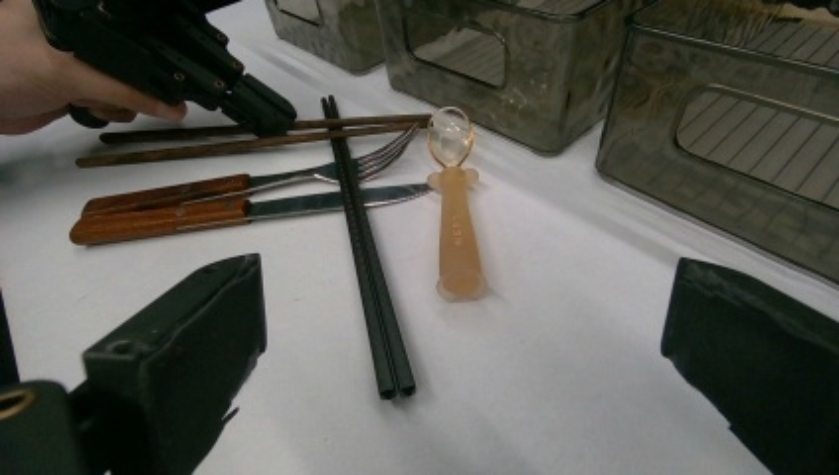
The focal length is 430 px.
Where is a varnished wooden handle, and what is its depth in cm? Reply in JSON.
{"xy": [137, 224], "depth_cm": 23.4}
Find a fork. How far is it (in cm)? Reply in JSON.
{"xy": [236, 185], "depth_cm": 24.8}
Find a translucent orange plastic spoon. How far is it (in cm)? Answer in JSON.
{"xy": [462, 285], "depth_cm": 18.2}
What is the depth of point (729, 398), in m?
0.07
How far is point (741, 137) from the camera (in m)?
0.23
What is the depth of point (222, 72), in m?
0.27
